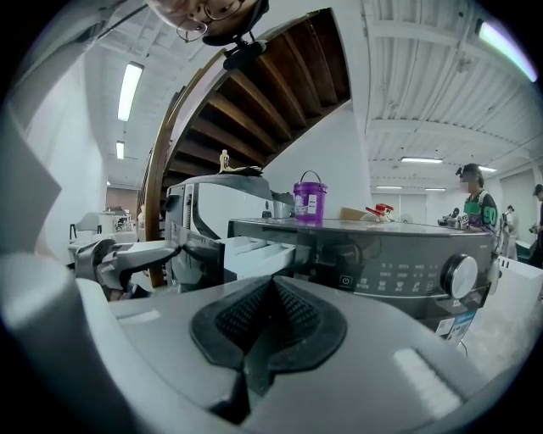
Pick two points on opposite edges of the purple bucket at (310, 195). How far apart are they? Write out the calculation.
True size ≈ 14.3 cm
Edge pixels: (294, 196), (325, 196)
Size in pixels = 325 - 294 = 31 px
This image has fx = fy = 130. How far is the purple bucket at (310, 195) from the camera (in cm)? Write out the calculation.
Depth = focal length × true size / size in pixels = 130 × 14.3 / 31 = 60.0 cm
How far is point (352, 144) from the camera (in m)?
1.376
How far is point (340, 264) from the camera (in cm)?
16.8
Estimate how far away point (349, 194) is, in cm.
142.3
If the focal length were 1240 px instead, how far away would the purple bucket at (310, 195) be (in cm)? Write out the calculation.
Depth = focal length × true size / size in pixels = 1240 × 14.3 / 31 = 572.0 cm
